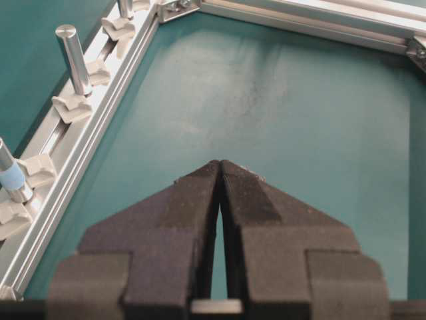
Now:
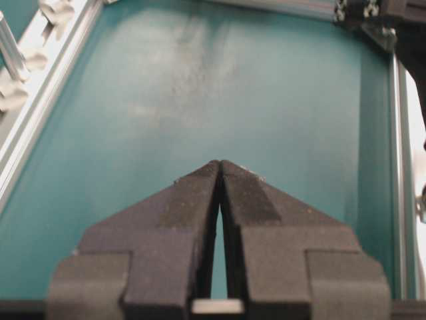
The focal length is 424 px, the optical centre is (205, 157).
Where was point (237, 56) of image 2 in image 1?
[288, 80]
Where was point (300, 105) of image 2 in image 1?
[349, 131]
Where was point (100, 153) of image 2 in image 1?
[154, 168]
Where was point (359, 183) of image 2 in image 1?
[408, 212]
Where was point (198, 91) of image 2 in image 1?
[249, 113]
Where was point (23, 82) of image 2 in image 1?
[86, 96]
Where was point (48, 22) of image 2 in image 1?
[109, 38]
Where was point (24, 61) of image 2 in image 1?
[88, 76]
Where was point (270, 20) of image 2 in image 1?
[320, 46]
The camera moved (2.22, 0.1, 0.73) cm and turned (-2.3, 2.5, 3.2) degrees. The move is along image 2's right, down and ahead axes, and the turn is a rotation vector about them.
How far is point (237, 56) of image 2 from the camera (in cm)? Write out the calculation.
Same point in image 1: (288, 80)
Lens distortion: small
Without the rotation = (288, 80) rotated by (2.3, -2.5, -3.2) degrees = (265, 59)
Disparity in x = 265 − 237 = 28 px
Pixels from centre = 265 − 205 = 60 px
Depth = (focal length × move right − pixels from centre × move ahead) / disparity = (424 × 2.22 − 60 × 0.73) / 28 = (941.28 − 43.8) / 28 = 897.48 / 28 = 32.1 cm
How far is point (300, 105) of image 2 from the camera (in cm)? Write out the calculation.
Same point in image 1: (349, 131)
Lens distortion: small
Without the rotation = (349, 131) rotated by (2.3, -2.5, -3.2) degrees = (327, 107)
Disparity in x = 327 − 300 = 27 px
Pixels from centre = 327 − 205 = 122 px
Depth = (focal length × move right − pixels from centre × move ahead) / disparity = (424 × 2.22 − 122 × 0.73) / 27 = (941.28 − 89.06) / 27 = 852.22 / 27 = 31.6 cm
